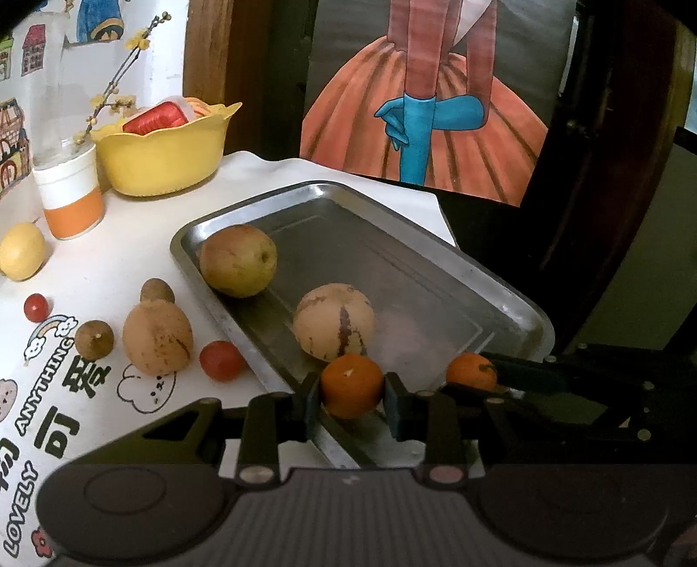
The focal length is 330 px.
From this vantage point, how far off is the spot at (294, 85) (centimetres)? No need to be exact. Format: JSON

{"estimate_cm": 58}

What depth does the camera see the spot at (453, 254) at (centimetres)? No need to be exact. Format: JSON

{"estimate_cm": 27}

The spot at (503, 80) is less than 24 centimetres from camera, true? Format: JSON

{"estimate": false}

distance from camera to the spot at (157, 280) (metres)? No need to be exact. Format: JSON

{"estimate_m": 0.20}

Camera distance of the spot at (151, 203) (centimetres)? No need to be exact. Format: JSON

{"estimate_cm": 33}

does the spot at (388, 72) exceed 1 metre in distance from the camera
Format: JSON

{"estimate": false}

